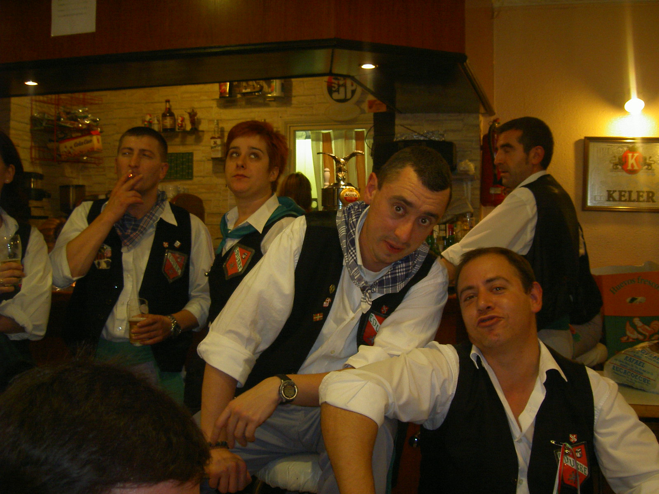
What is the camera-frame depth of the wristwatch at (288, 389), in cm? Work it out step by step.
Opposite edges: (284, 374), (287, 403)
Actual size across the view ~ 6.2 cm
Apparent size = sqrt((287 - 284)**2 + (403 - 374)**2) = 29 px
Focal length ~ 740 px
Depth = focal length * actual size / apparent size = 740 * 6.2 / 29 = 158.2 cm
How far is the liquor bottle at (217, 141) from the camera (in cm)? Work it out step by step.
Opposite edges: (215, 119), (217, 158)
Actual size across the view ~ 28.2 cm
Apparent size = sqrt((217 - 215)**2 + (158 - 119)**2) = 39 px
Depth = focal length * actual size / apparent size = 740 * 28.2 / 39 = 535.1 cm
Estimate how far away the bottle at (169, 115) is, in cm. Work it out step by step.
Opposite edges: (168, 99), (169, 131)
Actual size across the view ~ 22.7 cm
Apparent size = sqrt((169 - 168)**2 + (131 - 99)**2) = 32 px
Depth = focal length * actual size / apparent size = 740 * 22.7 / 32 = 524.9 cm
